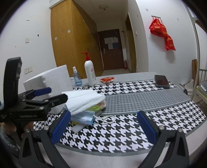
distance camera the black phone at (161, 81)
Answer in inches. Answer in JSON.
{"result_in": 13.2}

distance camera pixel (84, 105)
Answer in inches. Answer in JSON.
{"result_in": 7.7}

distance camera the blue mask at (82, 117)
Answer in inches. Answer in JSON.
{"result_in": 7.5}

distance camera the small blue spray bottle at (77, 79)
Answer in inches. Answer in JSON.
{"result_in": 19.3}

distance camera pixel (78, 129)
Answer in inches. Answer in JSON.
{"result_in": 7.3}

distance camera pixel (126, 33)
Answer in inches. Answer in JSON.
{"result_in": 93.8}

